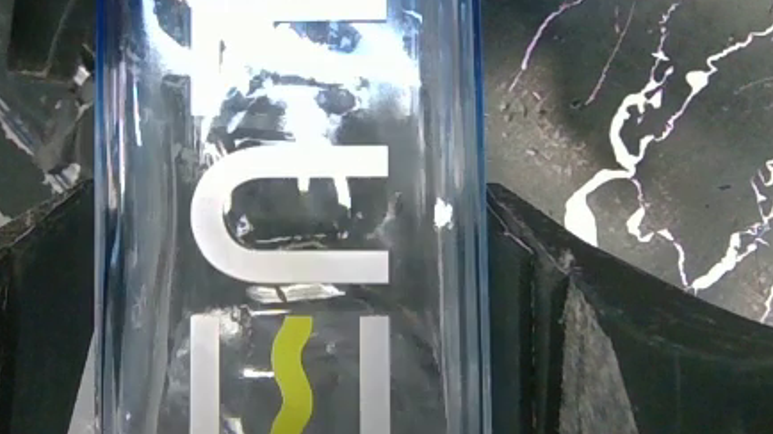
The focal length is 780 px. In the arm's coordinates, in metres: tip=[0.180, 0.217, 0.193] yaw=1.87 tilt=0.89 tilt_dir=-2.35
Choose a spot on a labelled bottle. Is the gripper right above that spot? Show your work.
Labelled bottle: at (294, 258)
Going straight down, the gripper lands at: (284, 197)
Offset right in the image ≈ 0.021 m
Offset up in the image ≈ 0.000 m
Image right, in the arm's axes = (cos(yaw), sin(yaw)) = (cos(1.87), sin(1.87)) = (-0.295, 0.956)
Image up, in the arm's axes = (-sin(yaw), cos(yaw)) = (-0.956, -0.295)
Move = offset right × image right + offset up × image up = 0.021 × (-0.295, 0.956) + 0.000 × (-0.956, -0.295) = (-0.006, 0.020) m
Goal = tip + move = (0.180, 0.217) + (-0.006, 0.020) = (0.174, 0.237) m
Length of the move = √((-0.006)² + 0.020²) = 0.021 m
Lined up (within 0.02 m)? 0.021 ≥ 0.02, so no
